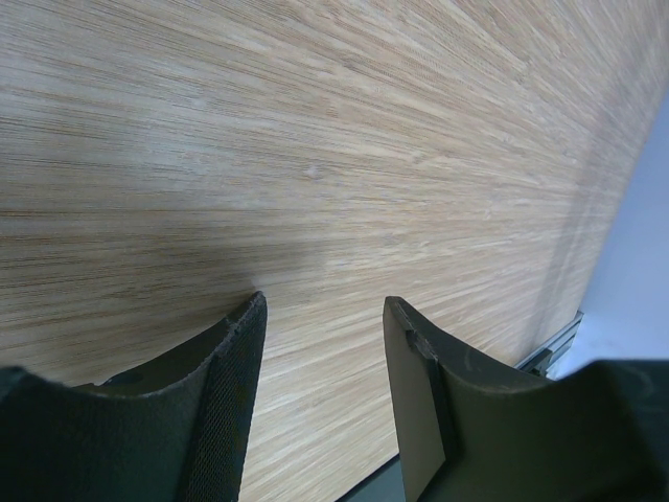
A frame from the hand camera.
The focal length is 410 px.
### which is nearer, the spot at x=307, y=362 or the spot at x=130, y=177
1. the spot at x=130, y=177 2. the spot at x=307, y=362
1. the spot at x=130, y=177

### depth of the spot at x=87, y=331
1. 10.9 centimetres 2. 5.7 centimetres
1. 10.9 centimetres

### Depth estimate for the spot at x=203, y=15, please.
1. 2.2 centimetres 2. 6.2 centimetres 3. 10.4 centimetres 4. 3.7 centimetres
3. 10.4 centimetres

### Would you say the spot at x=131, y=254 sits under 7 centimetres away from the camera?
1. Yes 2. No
2. No

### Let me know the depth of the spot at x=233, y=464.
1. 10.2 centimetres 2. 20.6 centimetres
1. 10.2 centimetres

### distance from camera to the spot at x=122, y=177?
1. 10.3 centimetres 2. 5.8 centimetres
1. 10.3 centimetres

